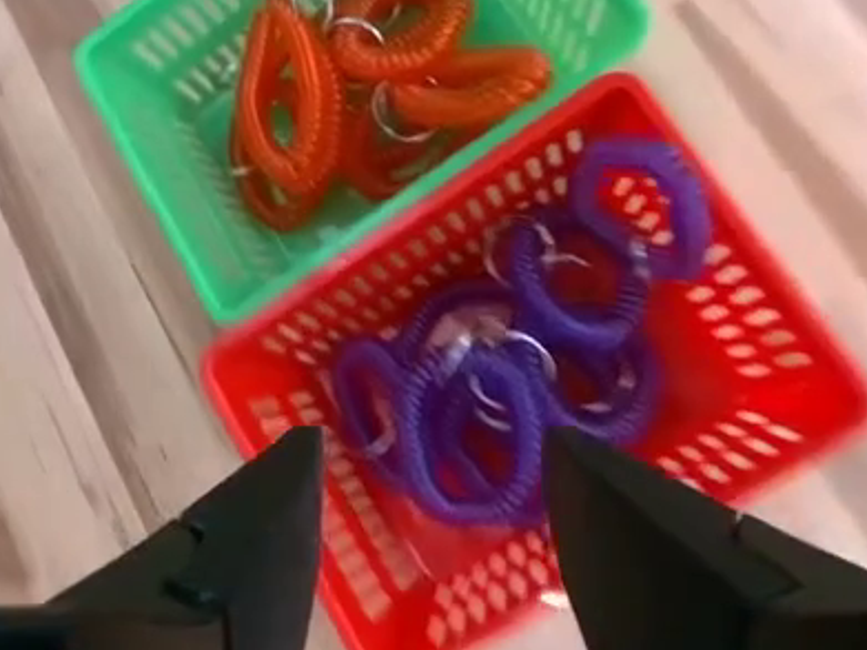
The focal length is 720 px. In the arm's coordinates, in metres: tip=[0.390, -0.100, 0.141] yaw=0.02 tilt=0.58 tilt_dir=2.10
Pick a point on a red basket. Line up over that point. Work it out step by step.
Red basket: pixel (808, 373)
Going straight down, the gripper lands at: (518, 445)
Gap right in the image ≈ 0.074 m
Gap up in the image ≈ 0.019 m
Image right, in the arm's axes = (cos(yaw), sin(yaw)) = (cos(0.02), sin(0.02)) = (1.000, 0.020)
Image up, in the arm's axes = (-sin(yaw), cos(yaw)) = (-0.020, 1.000)
Move = gap right · image right + gap up · image up = 0.074 · (1.000, 0.020) + 0.019 · (-0.020, 1.000) = (0.074, 0.020) m
Target = tip + move = (0.390, -0.100) + (0.074, 0.020) = (0.464, -0.080) m
Length of the move = √(0.074² + 0.020²) = 0.077 m
Lined up to begin with (within 0.02 m)? 0.077 ≥ 0.02, so no
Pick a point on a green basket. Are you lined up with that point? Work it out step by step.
Green basket: pixel (131, 63)
Going straight down, the gripper lands at: (518, 445)
Gap right in the image ≈ -0.128 m
Gap up in the image ≈ 0.131 m
Image right, in the arm's axes = (cos(yaw), sin(yaw)) = (cos(0.02), sin(0.02)) = (1.000, 0.020)
Image up, in the arm's axes = (-sin(yaw), cos(yaw)) = (-0.020, 1.000)
Move = gap right · image right + gap up · image up = -0.128 · (1.000, 0.020) + 0.131 · (-0.020, 1.000) = (-0.131, 0.128) m
Target = tip + move = (0.390, -0.100) + (-0.131, 0.128) = (0.259, 0.028) m
Length of the move = √((-0.131)² + 0.128²) = 0.183 m
Lined up (within 0.02 m)? 0.183 ≥ 0.02, so no
